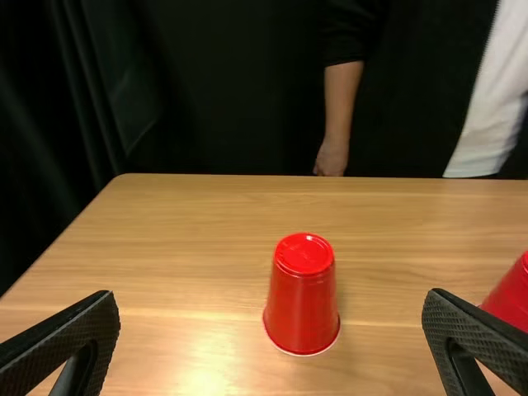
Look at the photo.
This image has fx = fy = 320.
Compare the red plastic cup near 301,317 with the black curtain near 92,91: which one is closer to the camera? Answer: The red plastic cup.
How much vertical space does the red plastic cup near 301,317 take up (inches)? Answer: ~4.4 inches.
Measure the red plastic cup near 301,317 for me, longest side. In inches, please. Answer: ~5.4 inches.
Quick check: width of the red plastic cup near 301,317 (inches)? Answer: ~2.8 inches.
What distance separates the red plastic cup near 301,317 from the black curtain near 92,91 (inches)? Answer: ~24.9 inches.
